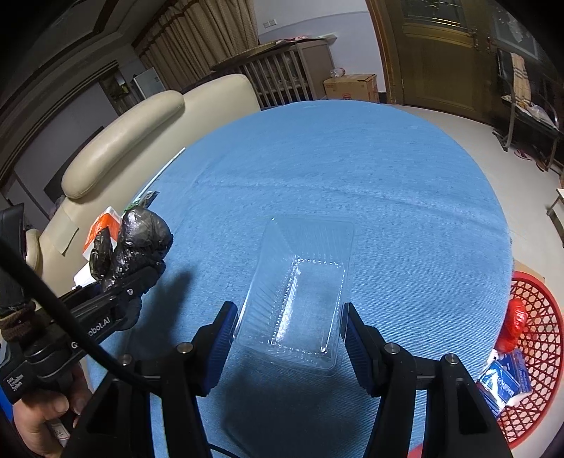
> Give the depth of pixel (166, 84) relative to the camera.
roughly 277.6 cm
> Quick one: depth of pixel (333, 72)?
roughly 166.7 cm
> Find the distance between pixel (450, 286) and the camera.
roughly 15.7 cm
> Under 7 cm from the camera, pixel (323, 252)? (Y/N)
N
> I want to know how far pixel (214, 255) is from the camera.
roughly 27.4 cm
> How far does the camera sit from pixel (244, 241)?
roughly 27.2 cm
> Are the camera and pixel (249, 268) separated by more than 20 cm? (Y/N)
Y
